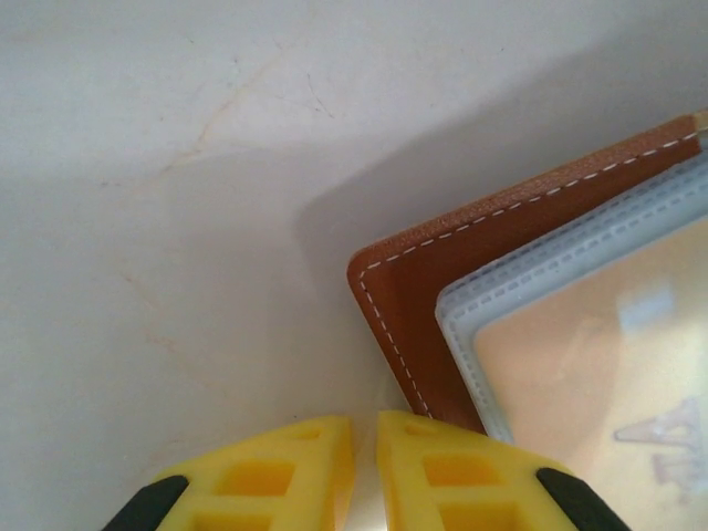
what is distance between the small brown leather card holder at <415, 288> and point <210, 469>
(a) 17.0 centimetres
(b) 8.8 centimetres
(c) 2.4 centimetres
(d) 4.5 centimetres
d
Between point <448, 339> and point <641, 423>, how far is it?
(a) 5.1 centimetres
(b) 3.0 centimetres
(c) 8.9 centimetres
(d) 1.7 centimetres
a
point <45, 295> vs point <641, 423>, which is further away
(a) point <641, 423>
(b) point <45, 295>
a
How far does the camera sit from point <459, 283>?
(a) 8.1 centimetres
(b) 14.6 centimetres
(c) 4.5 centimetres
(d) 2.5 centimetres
a
